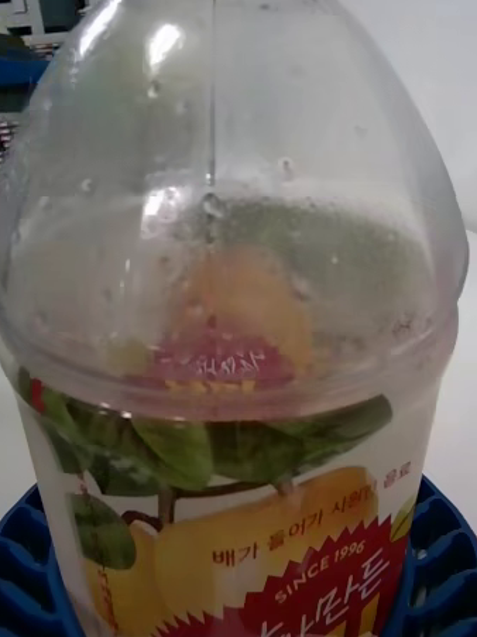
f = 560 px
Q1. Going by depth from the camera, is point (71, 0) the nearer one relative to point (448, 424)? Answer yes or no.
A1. No.

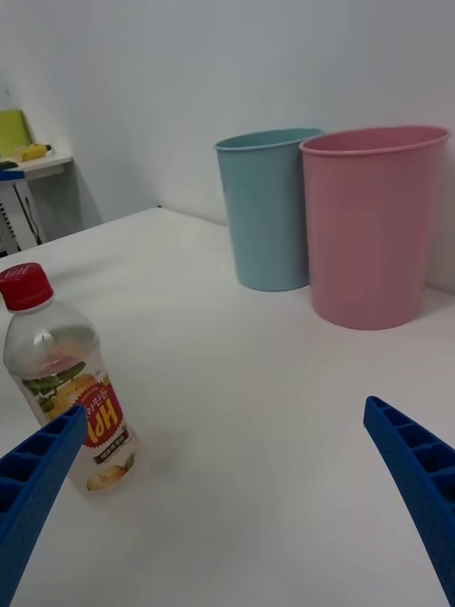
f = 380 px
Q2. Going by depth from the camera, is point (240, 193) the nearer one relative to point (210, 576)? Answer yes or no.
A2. No.

